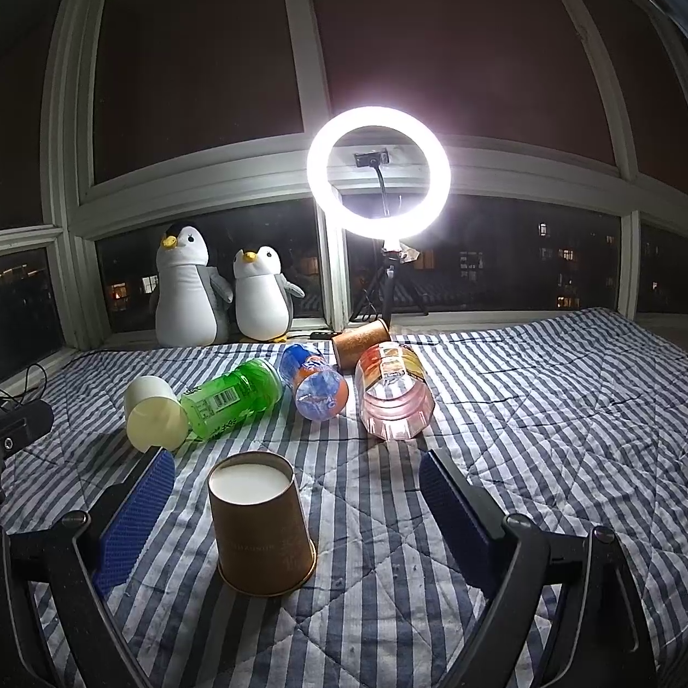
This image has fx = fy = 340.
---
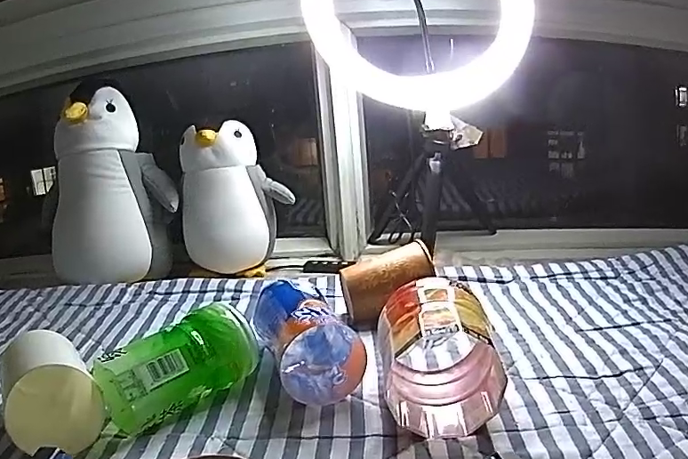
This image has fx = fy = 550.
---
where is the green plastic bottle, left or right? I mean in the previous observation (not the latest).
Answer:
left
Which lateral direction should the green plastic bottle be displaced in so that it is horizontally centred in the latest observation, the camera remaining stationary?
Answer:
right
